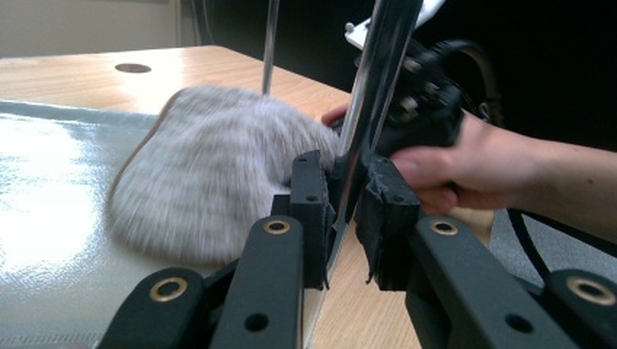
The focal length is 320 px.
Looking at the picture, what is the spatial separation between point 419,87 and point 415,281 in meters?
0.150

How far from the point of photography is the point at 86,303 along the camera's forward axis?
163 mm

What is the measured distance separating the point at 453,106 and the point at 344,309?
14.1 cm

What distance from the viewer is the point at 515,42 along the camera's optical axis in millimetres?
781

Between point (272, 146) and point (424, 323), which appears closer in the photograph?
point (424, 323)

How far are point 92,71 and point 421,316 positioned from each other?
20.14 inches

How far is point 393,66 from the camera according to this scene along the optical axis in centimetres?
7.4

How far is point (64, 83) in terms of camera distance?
383 mm

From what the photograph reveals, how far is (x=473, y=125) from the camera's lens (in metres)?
0.219

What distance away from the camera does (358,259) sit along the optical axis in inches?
8.93

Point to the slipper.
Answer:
(211,175)

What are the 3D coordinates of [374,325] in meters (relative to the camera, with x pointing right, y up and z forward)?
(0.039, -0.088, 0.184)

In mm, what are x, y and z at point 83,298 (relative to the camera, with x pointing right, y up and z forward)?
(-118, -65, 165)

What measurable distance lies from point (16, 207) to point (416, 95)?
0.271 m

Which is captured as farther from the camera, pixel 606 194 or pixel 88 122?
pixel 88 122

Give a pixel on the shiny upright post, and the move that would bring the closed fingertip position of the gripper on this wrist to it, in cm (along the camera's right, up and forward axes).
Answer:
(374, 87), offset (0.7, 2.8, -3.7)

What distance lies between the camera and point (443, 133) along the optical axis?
19.6 centimetres

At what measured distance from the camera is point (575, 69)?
74.1 cm

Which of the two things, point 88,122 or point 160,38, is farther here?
point 160,38
